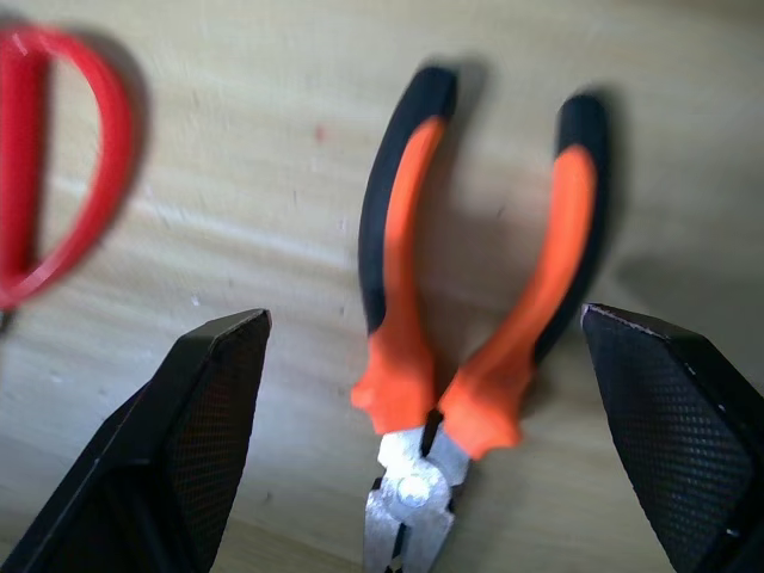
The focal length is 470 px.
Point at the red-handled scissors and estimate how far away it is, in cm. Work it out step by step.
Position in the image: (28, 48)
Opposite edges: (66, 35), (66, 271)
Apparent size = 271 - 35 = 236 px
Actual size: about 7.1 cm
Distance from the camera = focal length * actual size / apparent size = 470 * 7.1 / 236 = 14.1 cm
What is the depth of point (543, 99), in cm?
12.3
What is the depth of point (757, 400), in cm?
6.3
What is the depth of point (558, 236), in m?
0.120
